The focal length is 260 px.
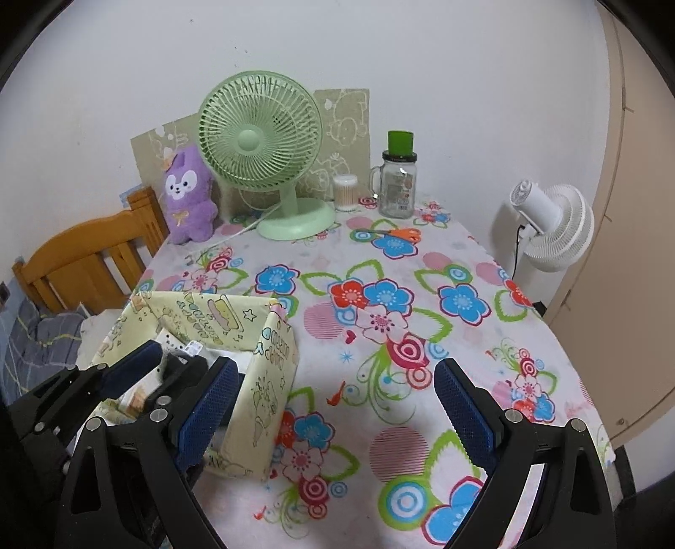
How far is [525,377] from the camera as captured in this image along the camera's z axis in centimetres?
23.6

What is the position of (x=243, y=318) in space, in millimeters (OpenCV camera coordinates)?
(-93, 42, 242)

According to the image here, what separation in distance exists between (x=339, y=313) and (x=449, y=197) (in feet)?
1.79

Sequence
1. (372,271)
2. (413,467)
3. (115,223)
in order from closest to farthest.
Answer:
1. (413,467)
2. (372,271)
3. (115,223)

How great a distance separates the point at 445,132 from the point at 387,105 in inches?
6.73

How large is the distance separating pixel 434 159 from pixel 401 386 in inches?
23.11

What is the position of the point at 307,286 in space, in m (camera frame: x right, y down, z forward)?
(-0.045, 0.018, 0.387)

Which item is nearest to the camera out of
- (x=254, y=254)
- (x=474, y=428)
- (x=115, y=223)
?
(x=474, y=428)

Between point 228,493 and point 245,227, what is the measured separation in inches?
20.35

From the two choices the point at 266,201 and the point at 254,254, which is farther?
the point at 266,201

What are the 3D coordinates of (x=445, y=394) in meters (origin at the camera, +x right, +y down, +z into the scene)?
(0.047, 0.052, 0.098)

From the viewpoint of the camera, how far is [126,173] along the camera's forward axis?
479mm

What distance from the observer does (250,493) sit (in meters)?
0.17

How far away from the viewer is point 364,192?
64.2cm

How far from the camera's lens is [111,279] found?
2.074ft

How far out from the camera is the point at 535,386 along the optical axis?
0.732 feet

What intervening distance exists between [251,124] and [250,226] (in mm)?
250

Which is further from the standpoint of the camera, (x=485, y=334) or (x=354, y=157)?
(x=354, y=157)

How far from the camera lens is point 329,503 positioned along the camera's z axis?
16.0 centimetres

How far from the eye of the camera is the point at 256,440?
0.16 m

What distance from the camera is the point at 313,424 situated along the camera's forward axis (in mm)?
226

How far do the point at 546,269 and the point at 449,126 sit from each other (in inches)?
18.91

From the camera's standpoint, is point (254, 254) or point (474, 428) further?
point (254, 254)
